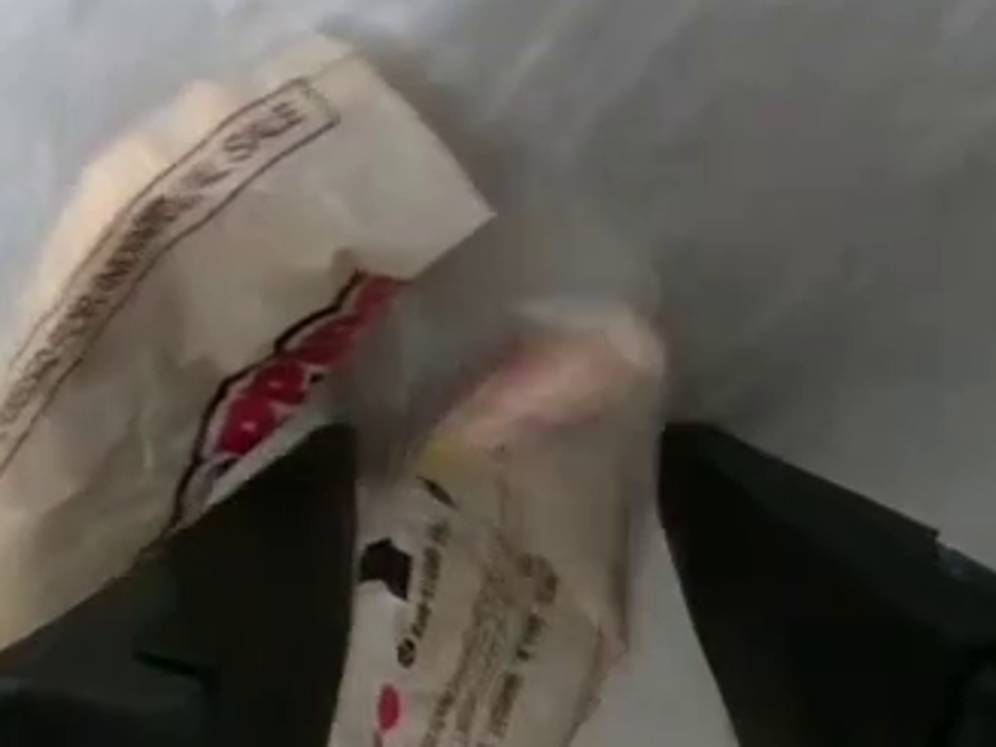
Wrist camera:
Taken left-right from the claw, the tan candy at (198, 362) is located 3 centimeters left.
